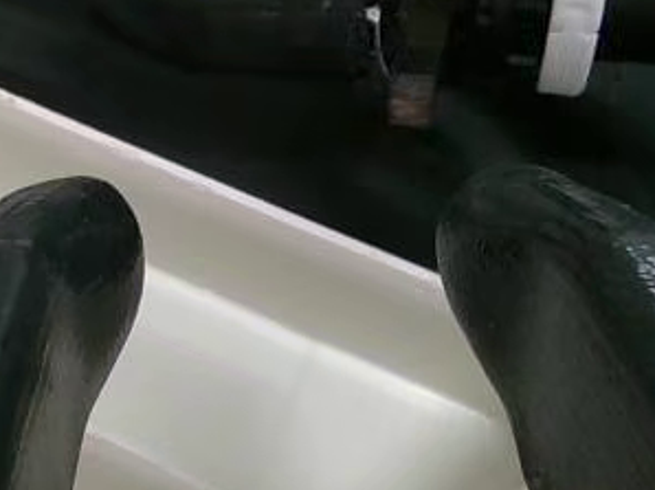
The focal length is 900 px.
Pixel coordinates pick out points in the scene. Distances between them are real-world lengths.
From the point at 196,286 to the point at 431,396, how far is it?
48 mm

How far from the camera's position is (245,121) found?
213mm

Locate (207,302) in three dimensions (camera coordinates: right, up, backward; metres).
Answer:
(-0.023, -0.011, -0.173)

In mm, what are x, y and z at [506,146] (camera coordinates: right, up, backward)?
(44, 25, -227)

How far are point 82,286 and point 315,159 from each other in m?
0.133

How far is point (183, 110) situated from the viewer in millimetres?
210

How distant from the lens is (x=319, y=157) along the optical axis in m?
0.212

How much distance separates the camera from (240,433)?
0.522ft

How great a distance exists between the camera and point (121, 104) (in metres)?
0.206

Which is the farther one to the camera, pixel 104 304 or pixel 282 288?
pixel 282 288

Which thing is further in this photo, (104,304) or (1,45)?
(1,45)

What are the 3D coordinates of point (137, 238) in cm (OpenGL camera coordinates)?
(-2.1, 0.1, -10.0)

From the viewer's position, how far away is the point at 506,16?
0.599 feet

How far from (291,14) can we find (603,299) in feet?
0.396

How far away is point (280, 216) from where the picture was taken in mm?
167

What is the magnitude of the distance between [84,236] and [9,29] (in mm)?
147

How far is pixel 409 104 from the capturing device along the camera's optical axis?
18.6cm

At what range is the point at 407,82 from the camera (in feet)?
0.603

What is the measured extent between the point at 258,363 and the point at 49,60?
94 millimetres

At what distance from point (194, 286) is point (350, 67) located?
55 mm
